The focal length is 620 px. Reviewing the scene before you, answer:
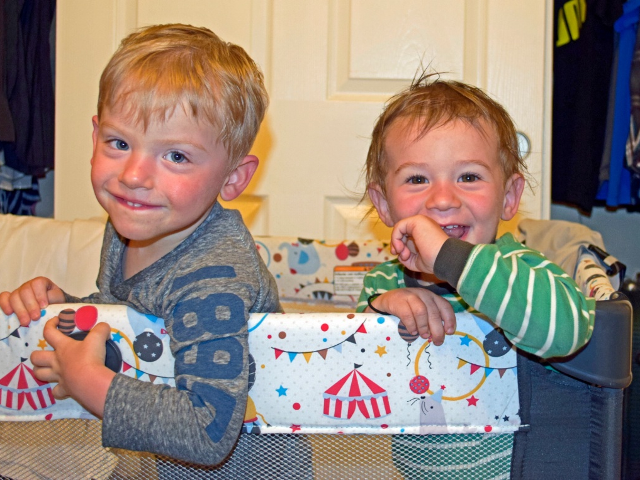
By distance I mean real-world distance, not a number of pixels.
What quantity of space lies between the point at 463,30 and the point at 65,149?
0.96 m

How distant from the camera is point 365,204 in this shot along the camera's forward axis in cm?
146

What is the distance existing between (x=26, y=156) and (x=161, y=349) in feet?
4.17

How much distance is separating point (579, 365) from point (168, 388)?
0.36m

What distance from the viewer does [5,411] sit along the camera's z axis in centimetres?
57

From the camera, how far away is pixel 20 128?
5.22 ft

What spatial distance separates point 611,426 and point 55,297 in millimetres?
598

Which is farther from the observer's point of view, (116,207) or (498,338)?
(116,207)

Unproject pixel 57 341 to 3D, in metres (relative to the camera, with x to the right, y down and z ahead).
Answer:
(-0.23, 0.09, 0.54)

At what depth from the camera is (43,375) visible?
553mm

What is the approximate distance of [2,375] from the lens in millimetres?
562

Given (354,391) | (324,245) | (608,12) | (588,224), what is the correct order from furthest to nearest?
(588,224), (608,12), (324,245), (354,391)

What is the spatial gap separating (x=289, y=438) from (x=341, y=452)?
1.9 inches

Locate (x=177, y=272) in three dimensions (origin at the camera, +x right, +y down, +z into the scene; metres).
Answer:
(-0.14, 0.03, 0.61)

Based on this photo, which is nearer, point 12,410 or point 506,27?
point 12,410

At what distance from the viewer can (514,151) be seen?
831 mm

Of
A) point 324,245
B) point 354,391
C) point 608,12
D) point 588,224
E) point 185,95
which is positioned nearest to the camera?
point 354,391

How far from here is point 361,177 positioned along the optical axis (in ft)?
4.59

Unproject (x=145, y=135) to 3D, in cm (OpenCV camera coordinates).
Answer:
(-18, -11, 64)

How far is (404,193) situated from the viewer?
0.76 metres

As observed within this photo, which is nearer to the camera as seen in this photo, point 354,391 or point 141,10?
point 354,391

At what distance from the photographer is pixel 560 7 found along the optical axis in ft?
5.66

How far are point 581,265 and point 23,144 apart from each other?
1377 mm
